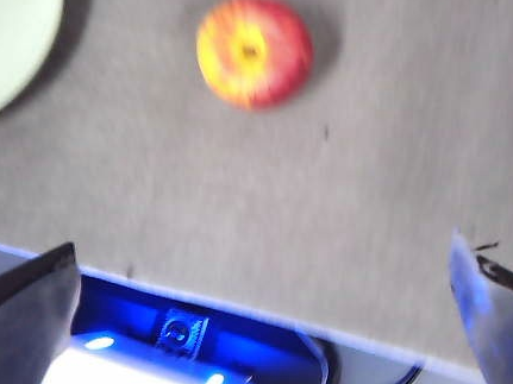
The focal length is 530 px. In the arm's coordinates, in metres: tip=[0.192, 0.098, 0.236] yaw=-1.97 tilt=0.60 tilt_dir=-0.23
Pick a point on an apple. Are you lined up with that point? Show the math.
Apple: pixel (254, 41)
Going straight down, the gripper lands at: (304, 269)
Gap right in the image ≈ -0.028 m
Gap up in the image ≈ 0.130 m
Image right, in the arm's axes = (cos(yaw), sin(yaw)) = (cos(-1.97), sin(-1.97)) = (-0.389, -0.921)
Image up, in the arm's axes = (-sin(yaw), cos(yaw)) = (0.921, -0.389)
Move = gap right × image right + gap up × image up = -0.028 × (-0.389, -0.921) + 0.130 × (0.921, -0.389) = (0.131, -0.025) m
Goal = tip + move = (0.192, 0.098) + (0.131, -0.025) = (0.323, 0.073) m
Length of the move = √(0.131² + (-0.025)²) = 0.133 m
Lined up (within 0.02 m)? 0.133 ≥ 0.02, so no
